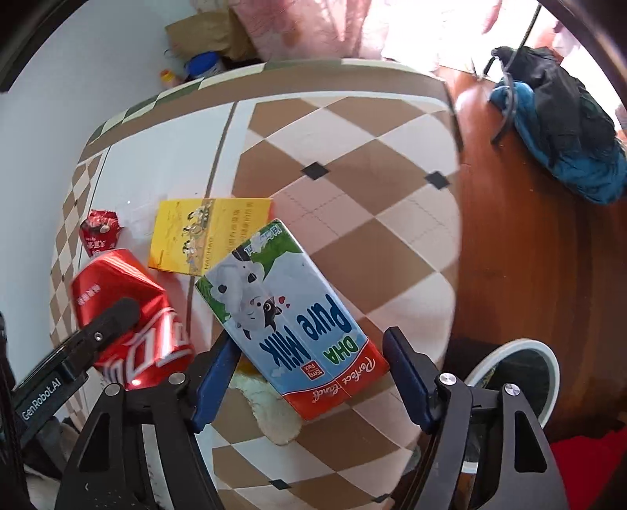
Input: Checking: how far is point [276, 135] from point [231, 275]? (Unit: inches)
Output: About 4.6 inches.
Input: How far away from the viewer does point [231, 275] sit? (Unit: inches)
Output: About 3.9 inches.
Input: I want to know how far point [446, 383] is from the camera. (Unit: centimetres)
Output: About 6.9 centimetres.
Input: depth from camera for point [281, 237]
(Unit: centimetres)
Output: About 9.8 centimetres.
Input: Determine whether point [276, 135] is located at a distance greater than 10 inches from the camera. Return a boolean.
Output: False
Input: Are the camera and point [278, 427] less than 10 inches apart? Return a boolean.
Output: True
